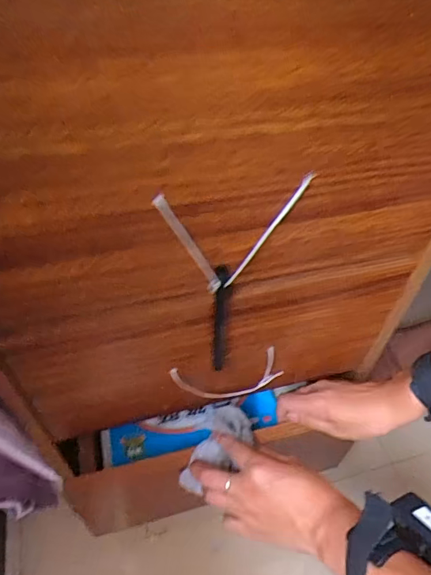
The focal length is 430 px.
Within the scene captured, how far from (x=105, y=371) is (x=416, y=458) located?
62.5 centimetres

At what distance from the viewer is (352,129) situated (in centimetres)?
25.0

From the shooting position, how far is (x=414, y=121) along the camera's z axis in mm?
256

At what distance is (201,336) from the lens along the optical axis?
36.4 cm

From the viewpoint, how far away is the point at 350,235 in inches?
12.64

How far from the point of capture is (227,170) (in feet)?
0.81

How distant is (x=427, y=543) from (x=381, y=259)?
220 millimetres

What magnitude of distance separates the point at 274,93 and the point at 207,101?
35 millimetres

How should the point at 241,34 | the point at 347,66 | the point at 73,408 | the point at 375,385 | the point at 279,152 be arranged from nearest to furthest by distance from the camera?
the point at 241,34
the point at 347,66
the point at 279,152
the point at 73,408
the point at 375,385

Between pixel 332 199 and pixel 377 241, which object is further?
pixel 377 241

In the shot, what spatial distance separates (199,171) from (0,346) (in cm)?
18.9

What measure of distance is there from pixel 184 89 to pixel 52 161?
7.4 cm

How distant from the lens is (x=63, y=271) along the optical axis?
10.64 inches

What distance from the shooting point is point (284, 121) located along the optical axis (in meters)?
0.23

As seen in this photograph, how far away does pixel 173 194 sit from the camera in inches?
9.78

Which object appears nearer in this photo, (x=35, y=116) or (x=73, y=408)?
(x=35, y=116)

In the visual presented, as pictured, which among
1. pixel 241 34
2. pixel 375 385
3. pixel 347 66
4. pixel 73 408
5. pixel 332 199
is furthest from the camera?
pixel 375 385

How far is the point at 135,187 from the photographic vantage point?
0.24 m

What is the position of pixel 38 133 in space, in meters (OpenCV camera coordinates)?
(-0.083, -0.072, 0.202)

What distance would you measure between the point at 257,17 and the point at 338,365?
15.04 inches

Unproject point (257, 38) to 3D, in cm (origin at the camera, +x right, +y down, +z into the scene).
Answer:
(1.9, -11.4, 19.7)

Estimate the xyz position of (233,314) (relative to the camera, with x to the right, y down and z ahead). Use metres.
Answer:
(0.015, 0.022, 0.355)

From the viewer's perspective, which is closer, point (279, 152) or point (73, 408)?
point (279, 152)
